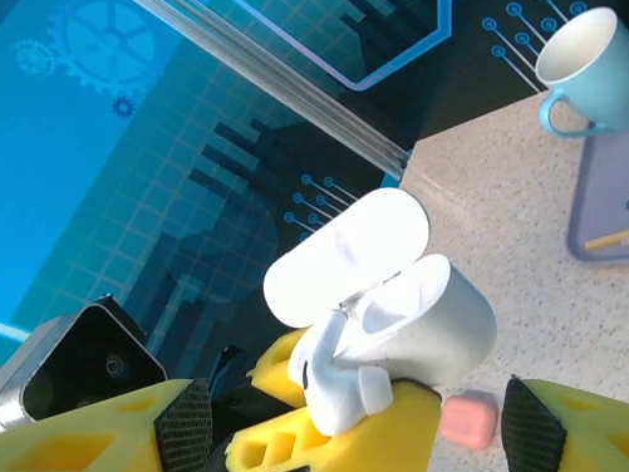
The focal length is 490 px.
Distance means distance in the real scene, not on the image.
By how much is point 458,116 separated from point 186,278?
0.477 meters

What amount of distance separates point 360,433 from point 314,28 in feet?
2.193

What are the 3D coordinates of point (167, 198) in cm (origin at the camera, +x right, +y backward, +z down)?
(-21.2, -72.9, -5.4)

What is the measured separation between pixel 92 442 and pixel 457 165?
0.692 metres

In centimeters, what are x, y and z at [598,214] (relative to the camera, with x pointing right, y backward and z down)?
(27.2, -45.2, -2.1)

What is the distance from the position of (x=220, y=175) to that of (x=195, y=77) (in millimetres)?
157

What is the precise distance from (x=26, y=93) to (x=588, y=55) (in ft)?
2.226

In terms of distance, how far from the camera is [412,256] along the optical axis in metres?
0.137

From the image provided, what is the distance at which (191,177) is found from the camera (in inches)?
29.46

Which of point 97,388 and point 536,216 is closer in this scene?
point 97,388

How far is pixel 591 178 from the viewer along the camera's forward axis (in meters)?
0.476

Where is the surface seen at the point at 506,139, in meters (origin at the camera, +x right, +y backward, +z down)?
(0.256, -0.635, -0.128)

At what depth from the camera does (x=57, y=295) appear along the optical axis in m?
0.654

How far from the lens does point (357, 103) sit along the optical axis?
0.821 meters

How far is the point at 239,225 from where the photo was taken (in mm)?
774

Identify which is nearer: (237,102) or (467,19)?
(467,19)

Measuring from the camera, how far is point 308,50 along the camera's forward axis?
0.750 metres

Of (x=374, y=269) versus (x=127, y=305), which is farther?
(x=127, y=305)

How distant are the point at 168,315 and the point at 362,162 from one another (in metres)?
0.423

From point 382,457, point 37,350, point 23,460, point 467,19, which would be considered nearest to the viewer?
point 23,460

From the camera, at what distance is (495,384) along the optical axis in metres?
0.467

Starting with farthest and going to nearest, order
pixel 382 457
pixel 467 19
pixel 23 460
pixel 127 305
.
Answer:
pixel 127 305 > pixel 467 19 > pixel 382 457 > pixel 23 460

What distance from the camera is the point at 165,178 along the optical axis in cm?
73.0
